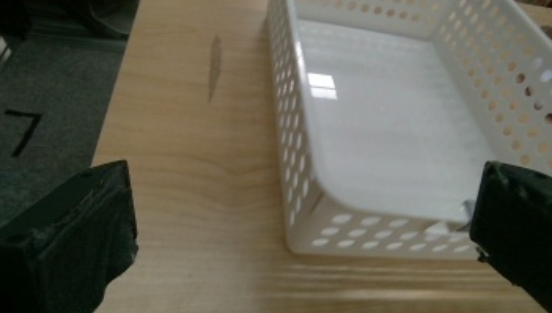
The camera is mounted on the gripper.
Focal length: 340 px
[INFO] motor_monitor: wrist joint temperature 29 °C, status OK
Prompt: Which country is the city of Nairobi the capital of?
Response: Nairobi is the capital of Kenya.

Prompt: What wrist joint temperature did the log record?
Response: 29 °C

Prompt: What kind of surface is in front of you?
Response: It is a light brown wood-grain tabletop.

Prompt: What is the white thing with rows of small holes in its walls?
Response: A plastic basket

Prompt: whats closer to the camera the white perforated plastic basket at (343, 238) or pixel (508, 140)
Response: the white perforated plastic basket at (343, 238)

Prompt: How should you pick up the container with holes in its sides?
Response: Grip it by the rim of one of its walls and lift slowly so that it stays level.

